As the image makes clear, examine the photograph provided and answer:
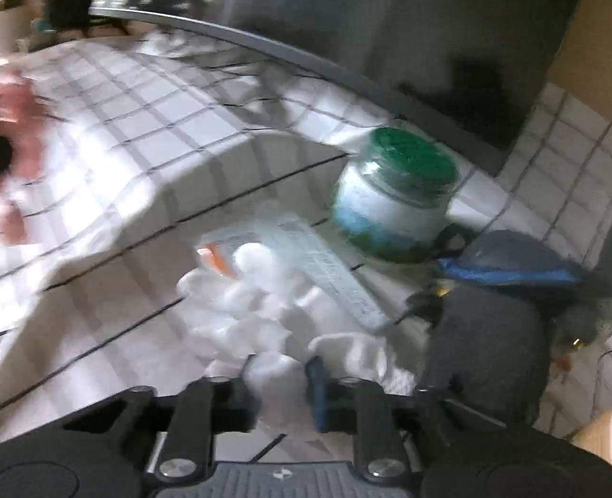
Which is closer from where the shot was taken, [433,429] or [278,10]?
[433,429]

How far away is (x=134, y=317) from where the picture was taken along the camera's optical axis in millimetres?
167

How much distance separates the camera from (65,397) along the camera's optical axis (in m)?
0.125

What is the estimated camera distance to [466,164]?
1.010 feet

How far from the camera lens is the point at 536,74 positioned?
6.82 inches

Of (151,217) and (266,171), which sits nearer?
(151,217)

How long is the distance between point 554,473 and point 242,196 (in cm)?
23.6

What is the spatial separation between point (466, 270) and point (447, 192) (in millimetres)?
61

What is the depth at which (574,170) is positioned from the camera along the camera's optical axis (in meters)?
0.259

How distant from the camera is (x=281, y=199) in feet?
0.872

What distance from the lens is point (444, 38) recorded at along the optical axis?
205mm

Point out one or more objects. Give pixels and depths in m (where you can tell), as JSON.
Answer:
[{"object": "white glove", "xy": [259, 311]}, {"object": "green-lidded jar", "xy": [396, 197], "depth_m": 0.208}, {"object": "clear packet", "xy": [325, 264]}, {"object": "blue band", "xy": [513, 276]}]

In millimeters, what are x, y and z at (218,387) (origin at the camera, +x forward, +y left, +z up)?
(89, 24, -37)

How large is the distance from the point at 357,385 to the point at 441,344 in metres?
0.074

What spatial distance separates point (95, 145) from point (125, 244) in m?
0.091

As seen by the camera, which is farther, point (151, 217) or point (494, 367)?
point (151, 217)

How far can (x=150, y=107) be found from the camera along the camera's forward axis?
9.81 inches

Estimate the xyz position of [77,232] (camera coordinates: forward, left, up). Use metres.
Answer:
(0.184, 0.139, 0.013)
